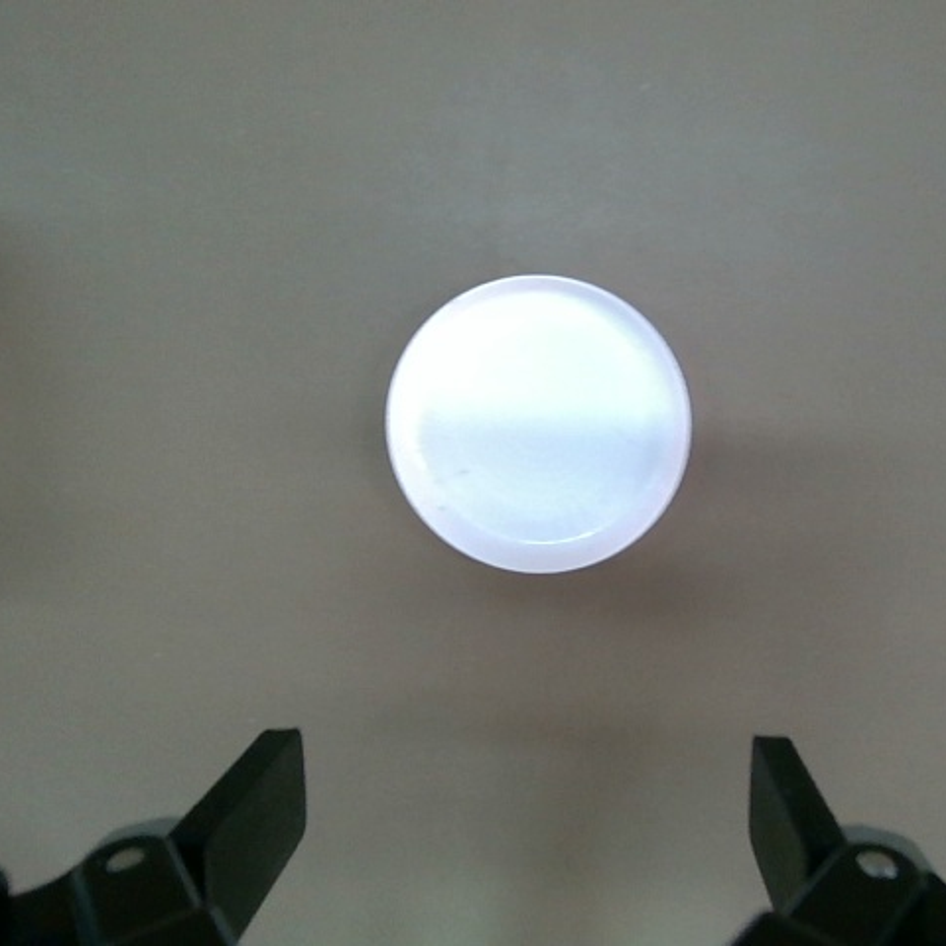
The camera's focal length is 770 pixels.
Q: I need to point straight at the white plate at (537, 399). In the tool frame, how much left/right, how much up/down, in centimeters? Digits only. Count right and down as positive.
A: [-2, -7]
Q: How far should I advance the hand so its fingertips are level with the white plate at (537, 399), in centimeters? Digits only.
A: 32
